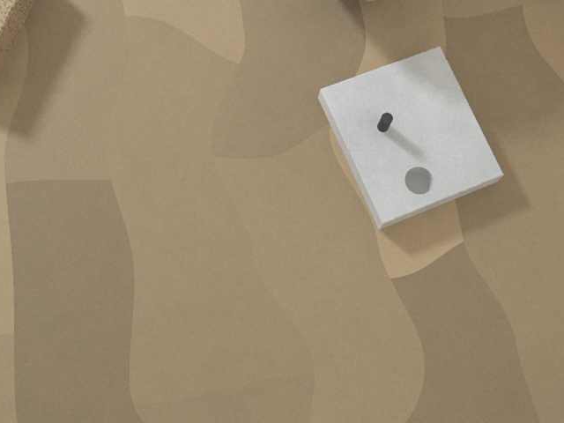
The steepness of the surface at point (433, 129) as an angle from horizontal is 0°.
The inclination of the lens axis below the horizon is 73°.
